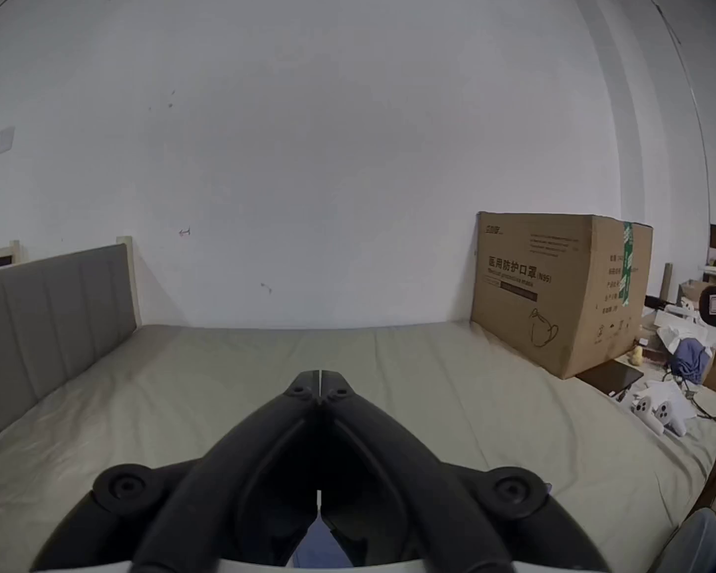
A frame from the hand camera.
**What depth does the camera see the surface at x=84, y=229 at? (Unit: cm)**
About 83.2 centimetres.

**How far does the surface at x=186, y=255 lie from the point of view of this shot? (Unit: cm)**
About 97.5 centimetres.

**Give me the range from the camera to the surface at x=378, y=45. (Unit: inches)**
About 35.9 inches.

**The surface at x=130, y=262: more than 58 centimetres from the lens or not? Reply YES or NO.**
YES.

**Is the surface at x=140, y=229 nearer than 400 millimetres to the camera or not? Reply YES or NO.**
NO.

